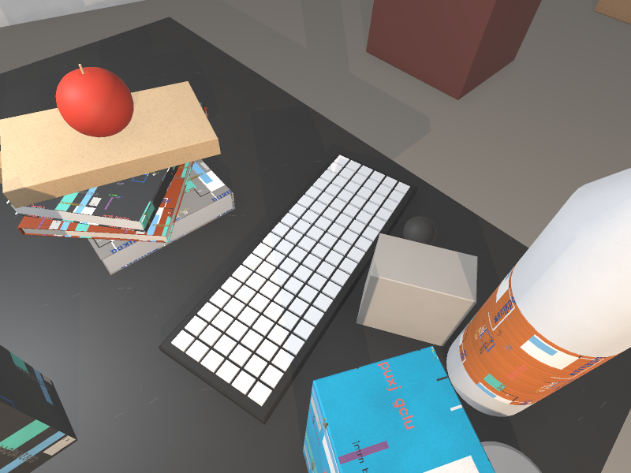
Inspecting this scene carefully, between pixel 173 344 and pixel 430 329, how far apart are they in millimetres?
258

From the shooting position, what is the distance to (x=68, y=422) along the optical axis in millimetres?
364

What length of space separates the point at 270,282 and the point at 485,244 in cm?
28.0

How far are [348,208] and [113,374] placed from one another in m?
0.320

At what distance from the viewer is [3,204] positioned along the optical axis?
51.9 cm

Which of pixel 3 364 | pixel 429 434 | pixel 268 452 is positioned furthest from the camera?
pixel 268 452

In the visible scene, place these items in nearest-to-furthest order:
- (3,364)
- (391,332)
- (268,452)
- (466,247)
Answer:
(3,364), (268,452), (391,332), (466,247)

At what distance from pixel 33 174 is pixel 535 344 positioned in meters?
0.499

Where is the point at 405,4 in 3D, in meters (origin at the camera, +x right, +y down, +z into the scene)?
(0.389, -1.002, 1.748)

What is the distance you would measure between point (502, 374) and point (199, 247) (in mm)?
350

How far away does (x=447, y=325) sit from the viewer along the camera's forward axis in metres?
0.396

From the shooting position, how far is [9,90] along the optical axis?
0.665 m

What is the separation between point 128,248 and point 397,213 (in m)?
0.327

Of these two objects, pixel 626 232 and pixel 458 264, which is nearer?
pixel 626 232

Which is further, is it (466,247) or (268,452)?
(466,247)

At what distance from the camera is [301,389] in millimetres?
398

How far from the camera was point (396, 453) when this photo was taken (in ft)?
0.626

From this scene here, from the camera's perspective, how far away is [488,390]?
1.181 ft

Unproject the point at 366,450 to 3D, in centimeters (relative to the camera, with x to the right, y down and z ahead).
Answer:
(2.4, 10.1, 19.1)

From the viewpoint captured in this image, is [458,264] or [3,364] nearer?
[3,364]

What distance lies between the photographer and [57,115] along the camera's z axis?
1.618 ft

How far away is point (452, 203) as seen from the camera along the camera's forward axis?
0.561 m

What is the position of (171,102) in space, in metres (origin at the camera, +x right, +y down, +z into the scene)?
(-0.185, -0.173, 0.521)
